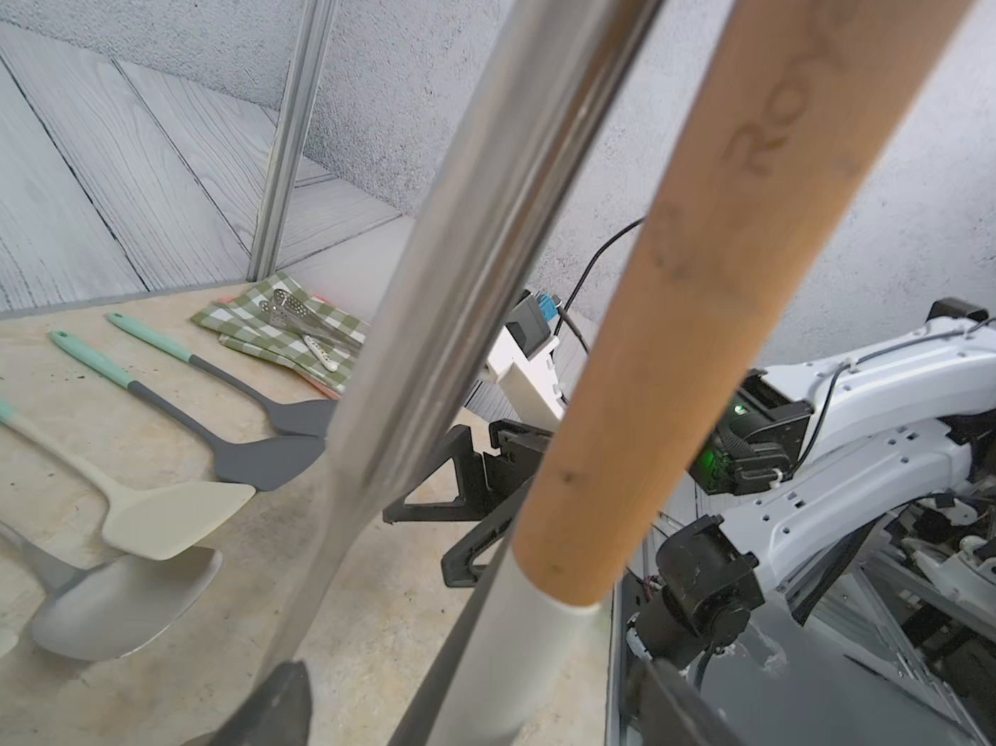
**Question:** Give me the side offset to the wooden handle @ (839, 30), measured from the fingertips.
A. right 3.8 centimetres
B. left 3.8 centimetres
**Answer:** A

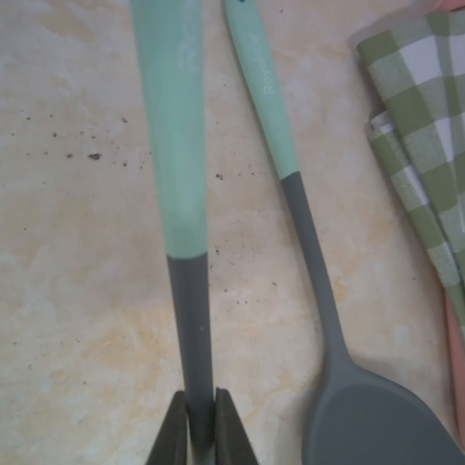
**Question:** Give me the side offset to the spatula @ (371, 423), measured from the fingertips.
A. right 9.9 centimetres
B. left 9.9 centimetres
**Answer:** A

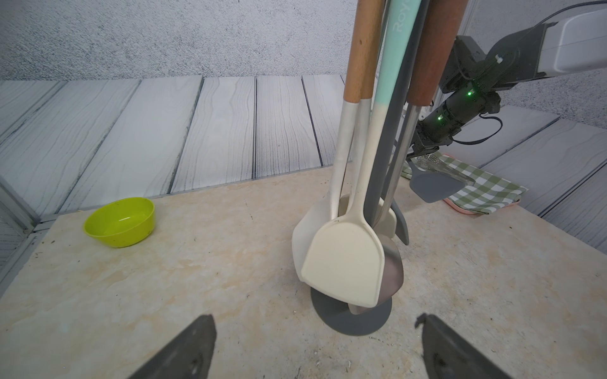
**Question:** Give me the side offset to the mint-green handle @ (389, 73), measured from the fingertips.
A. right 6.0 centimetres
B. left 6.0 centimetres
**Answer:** A

